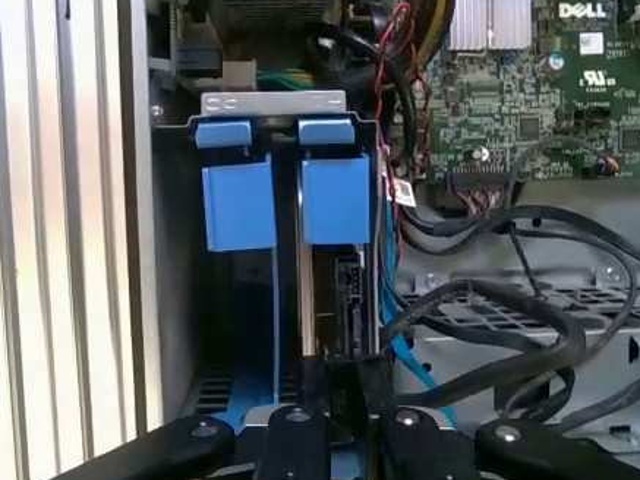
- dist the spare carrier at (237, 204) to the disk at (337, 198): 3.0 cm
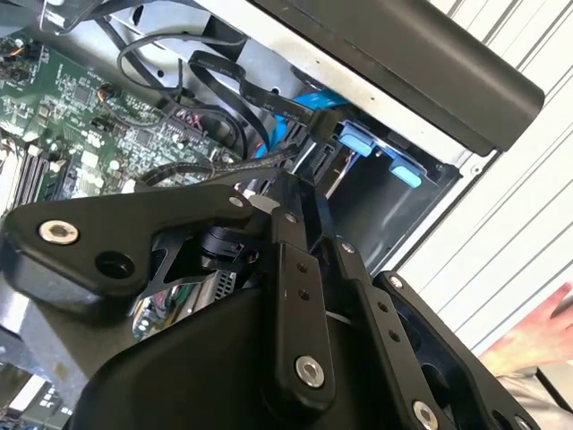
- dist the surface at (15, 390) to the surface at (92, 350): 37.8 cm
